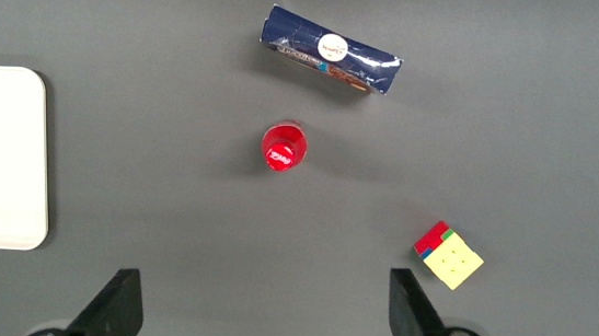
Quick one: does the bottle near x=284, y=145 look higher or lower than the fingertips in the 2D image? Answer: higher
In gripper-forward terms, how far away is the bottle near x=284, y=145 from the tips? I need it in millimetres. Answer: 263 millimetres
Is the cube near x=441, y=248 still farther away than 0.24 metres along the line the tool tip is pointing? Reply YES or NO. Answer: YES
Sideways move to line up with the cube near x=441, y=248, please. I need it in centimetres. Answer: right: 21 centimetres
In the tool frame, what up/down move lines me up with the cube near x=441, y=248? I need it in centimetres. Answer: down: 15 centimetres
